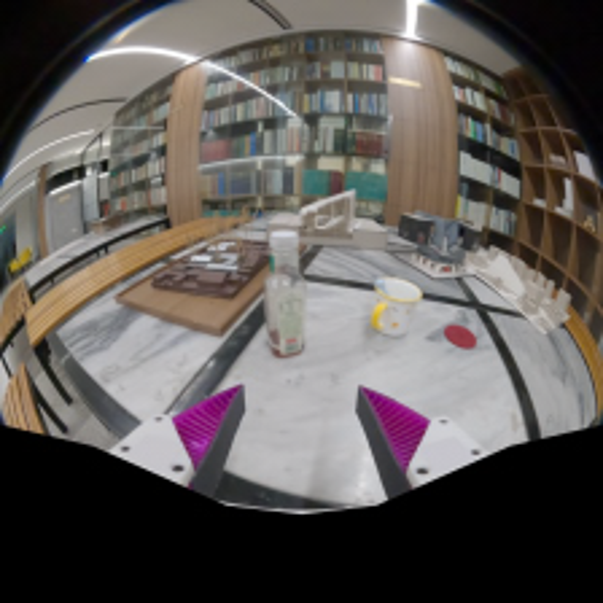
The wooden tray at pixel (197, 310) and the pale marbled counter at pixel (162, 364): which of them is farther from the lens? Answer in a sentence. Of the pair the wooden tray at pixel (197, 310) and the pale marbled counter at pixel (162, 364), the one farther out is the wooden tray.
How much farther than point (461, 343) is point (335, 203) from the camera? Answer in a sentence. The distance from the camera to point (335, 203) minus the distance to point (461, 343) comes out to 59.0 cm.
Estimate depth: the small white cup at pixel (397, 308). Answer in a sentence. In this image, the depth of the small white cup at pixel (397, 308) is roughly 41.7 cm.
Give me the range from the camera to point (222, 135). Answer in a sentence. The camera sees point (222, 135) at a depth of 221.6 cm.
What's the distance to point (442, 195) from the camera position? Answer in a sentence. The picture puts point (442, 195) at a depth of 191.7 cm.
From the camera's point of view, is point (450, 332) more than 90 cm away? no
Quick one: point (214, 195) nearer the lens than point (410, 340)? no
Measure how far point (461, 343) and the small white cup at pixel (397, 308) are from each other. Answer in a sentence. The estimated distance from the small white cup at pixel (397, 308) to point (461, 343) is 19.0 cm.
